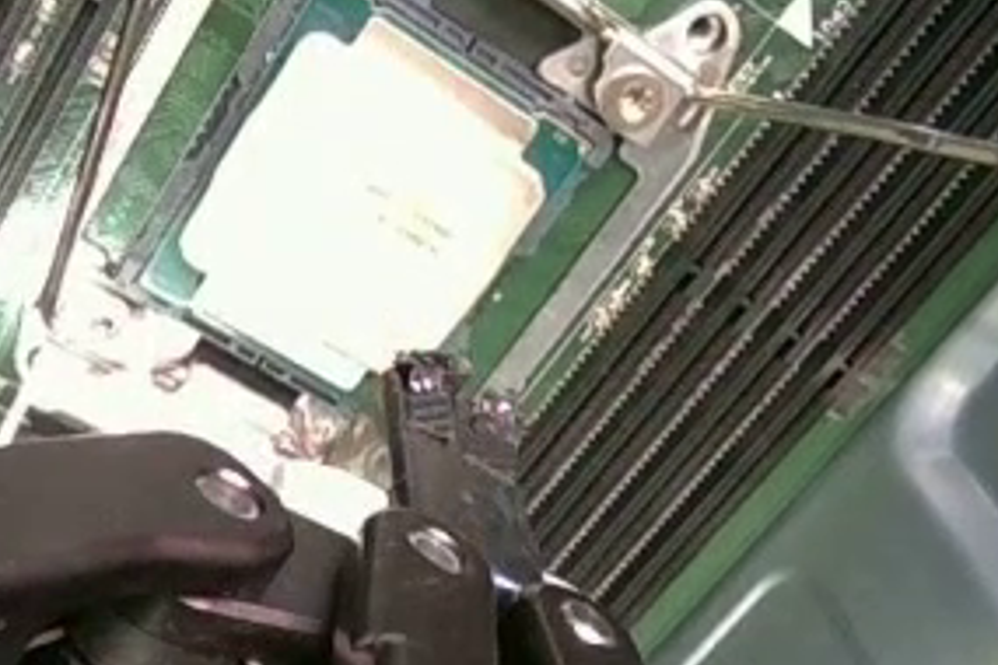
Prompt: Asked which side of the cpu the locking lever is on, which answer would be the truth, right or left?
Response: right

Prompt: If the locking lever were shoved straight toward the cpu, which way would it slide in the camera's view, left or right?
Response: left

